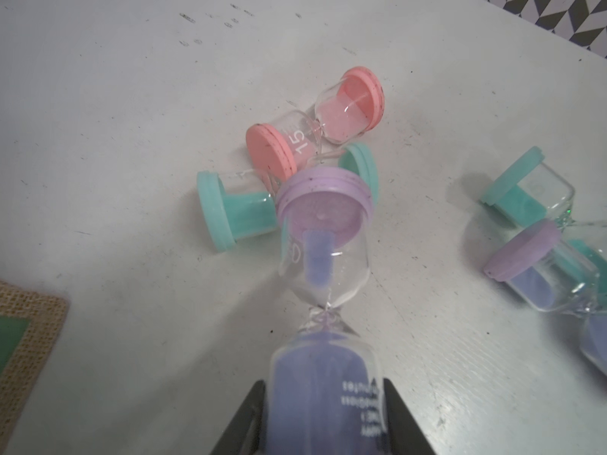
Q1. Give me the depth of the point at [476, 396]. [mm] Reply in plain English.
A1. The point at [476, 396] lies at roughly 136mm from the camera.

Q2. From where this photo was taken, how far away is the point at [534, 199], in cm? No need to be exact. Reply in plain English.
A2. Measured from the camera, the point at [534, 199] is 17cm away.

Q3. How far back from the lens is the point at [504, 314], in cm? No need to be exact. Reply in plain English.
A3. The point at [504, 314] sits 16cm from the camera.

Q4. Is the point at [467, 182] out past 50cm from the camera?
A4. no

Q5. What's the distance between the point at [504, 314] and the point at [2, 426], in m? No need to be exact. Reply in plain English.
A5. The Euclidean distance from the point at [504, 314] to the point at [2, 426] measures 0.27m.

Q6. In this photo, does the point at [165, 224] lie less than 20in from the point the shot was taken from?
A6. yes

